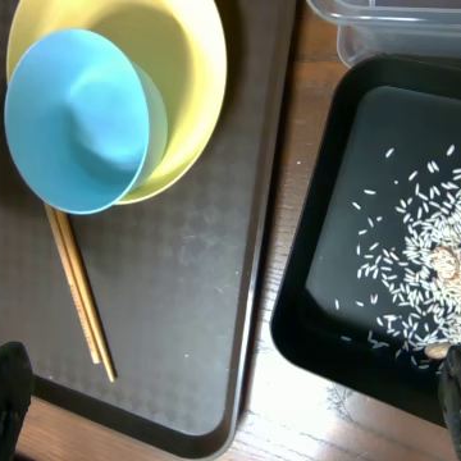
> In the image from the wrist camera, what shift lines the gripper up on the yellow plate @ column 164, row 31? Answer in a sentence.
To aim the arm at the yellow plate, jog it 4.8 cm to the left and 7.7 cm up.
> lateral offset of the black tray @ column 170, row 247 from the gripper fingers? Answer in a sentence.
With respect to the gripper tips, the lateral displacement of the black tray @ column 170, row 247 is 4.7 cm to the left.
> Distance the end effector must still advance to draw level with the black tray @ column 170, row 247? Answer in a sentence.
The axial distance from the jaws to the black tray @ column 170, row 247 is 21.6 cm.
